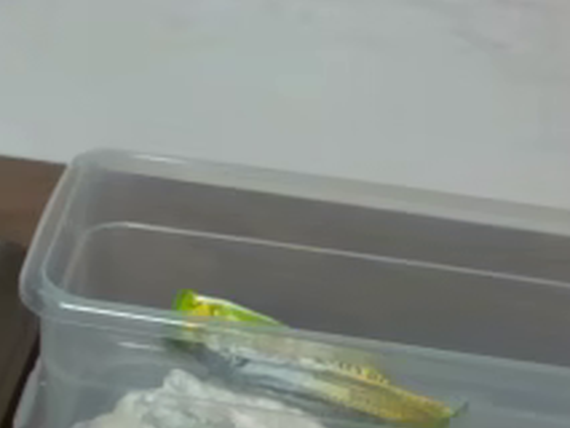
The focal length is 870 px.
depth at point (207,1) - 0.562 m.
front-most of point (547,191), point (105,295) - Point (105,295).
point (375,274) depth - 0.397 m.
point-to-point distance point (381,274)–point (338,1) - 0.231 m.
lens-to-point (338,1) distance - 0.566 m.
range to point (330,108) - 0.594 m.
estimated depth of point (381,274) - 0.398 m.
